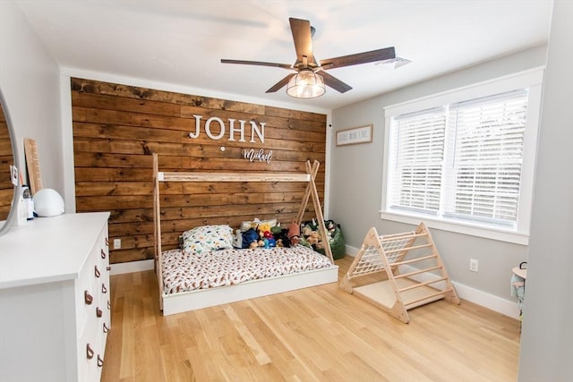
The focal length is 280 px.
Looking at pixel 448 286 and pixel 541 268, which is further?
pixel 448 286

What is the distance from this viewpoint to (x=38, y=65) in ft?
6.82

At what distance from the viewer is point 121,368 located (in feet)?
5.51

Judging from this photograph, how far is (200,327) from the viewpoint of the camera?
84.0 inches

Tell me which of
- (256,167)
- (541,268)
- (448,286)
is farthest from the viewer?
(256,167)

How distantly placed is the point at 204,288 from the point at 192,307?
0.18m

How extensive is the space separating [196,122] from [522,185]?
3.33m

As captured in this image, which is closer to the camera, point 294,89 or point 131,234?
point 294,89

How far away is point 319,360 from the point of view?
5.86 feet

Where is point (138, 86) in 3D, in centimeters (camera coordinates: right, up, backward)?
(-165, 117, -308)

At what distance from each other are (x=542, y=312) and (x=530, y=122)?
2084 millimetres

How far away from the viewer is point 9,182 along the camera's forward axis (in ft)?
4.59

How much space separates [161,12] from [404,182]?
2.85 m

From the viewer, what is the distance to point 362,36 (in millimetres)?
2053

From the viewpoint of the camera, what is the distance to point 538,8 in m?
1.67

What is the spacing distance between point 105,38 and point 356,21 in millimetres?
1905

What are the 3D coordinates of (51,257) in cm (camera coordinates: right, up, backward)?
(-82, -23, -97)

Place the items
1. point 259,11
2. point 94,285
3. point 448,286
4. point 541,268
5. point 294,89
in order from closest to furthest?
1. point 541,268
2. point 94,285
3. point 259,11
4. point 294,89
5. point 448,286

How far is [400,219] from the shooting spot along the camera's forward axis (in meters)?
3.26

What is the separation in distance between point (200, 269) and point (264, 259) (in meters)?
0.68

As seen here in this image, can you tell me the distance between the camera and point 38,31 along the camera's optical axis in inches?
79.8

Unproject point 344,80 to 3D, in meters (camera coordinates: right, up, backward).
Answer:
(0.62, 1.19, -2.96)

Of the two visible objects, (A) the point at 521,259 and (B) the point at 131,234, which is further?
(B) the point at 131,234
